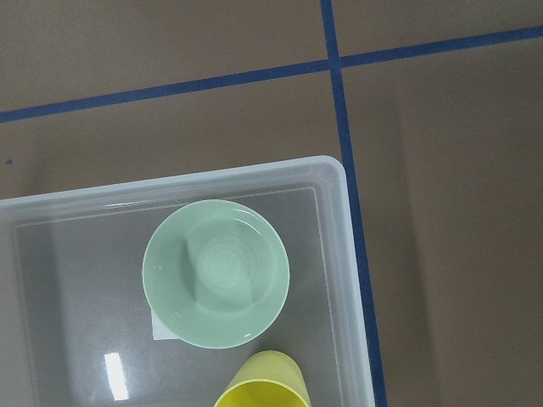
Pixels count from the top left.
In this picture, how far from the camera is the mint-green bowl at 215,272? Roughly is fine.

about 36 cm

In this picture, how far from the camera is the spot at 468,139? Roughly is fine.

about 35 cm

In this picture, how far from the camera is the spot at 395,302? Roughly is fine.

about 35 cm

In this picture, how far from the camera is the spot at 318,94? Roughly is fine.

about 36 cm

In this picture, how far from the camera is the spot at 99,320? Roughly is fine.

about 37 cm

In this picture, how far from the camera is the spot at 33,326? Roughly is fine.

about 37 cm

